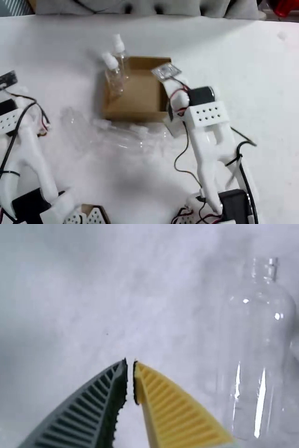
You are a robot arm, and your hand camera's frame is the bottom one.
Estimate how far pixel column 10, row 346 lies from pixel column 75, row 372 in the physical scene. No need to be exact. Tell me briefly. Around 45 mm.
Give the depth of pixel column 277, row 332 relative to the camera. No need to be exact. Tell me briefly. Around 182 mm.
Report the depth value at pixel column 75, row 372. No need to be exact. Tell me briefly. About 186 mm.
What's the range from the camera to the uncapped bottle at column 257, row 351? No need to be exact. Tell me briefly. Roughly 186 mm from the viewpoint.
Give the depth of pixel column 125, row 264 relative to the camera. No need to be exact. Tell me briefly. Looks like 164 mm.
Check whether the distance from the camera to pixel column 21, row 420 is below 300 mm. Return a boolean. True
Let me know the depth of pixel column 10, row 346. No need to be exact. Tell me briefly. Somewhere near 178 mm.
